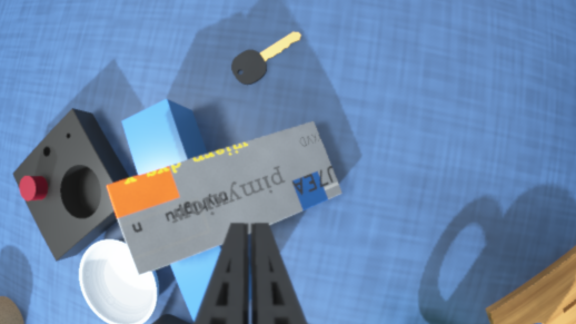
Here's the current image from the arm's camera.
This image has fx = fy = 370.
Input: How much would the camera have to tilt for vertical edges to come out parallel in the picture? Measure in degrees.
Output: 84
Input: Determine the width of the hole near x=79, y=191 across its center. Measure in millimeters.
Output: 40
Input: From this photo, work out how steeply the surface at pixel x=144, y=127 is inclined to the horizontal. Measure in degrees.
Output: 0
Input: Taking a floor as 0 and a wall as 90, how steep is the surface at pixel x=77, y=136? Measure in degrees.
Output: 0
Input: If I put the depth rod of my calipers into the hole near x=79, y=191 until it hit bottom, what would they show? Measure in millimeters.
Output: 23
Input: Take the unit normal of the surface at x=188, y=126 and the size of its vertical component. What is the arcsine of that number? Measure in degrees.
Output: 0
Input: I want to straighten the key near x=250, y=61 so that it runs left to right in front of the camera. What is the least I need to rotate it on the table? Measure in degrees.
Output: 32
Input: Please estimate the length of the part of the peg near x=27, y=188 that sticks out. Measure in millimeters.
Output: 15
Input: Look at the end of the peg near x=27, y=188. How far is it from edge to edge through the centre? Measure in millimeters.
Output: 19
